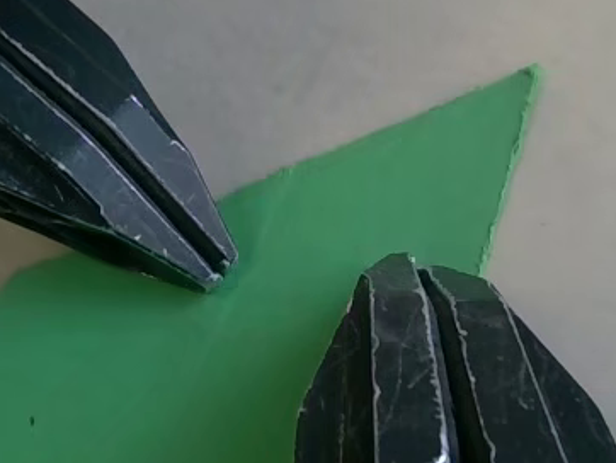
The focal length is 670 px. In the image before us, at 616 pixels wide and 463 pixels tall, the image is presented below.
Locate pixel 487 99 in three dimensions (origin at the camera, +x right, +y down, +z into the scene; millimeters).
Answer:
(33, -24, 120)

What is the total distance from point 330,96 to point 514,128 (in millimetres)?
37

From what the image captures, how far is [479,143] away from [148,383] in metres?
0.07

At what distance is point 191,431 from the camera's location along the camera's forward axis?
0.326 feet

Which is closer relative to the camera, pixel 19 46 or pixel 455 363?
pixel 455 363

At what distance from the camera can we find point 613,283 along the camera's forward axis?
0.314 ft

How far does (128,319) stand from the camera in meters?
0.12

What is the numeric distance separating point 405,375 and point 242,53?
3.87 inches

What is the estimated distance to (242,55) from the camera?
145 millimetres

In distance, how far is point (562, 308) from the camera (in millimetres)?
96

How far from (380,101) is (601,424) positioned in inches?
3.12

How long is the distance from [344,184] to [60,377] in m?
0.06

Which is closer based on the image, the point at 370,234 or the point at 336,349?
the point at 336,349

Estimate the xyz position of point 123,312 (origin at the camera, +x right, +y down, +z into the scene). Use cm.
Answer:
(-3.2, 1.4, 12.0)

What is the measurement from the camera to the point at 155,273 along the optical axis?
0.12m

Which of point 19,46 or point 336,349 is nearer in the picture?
point 336,349

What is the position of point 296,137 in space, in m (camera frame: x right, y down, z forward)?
(-0.002, -0.018, 0.128)

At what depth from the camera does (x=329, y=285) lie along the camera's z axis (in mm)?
106

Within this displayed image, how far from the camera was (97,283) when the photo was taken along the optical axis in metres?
0.12

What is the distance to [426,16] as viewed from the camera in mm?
136

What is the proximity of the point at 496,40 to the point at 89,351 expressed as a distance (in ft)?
0.31
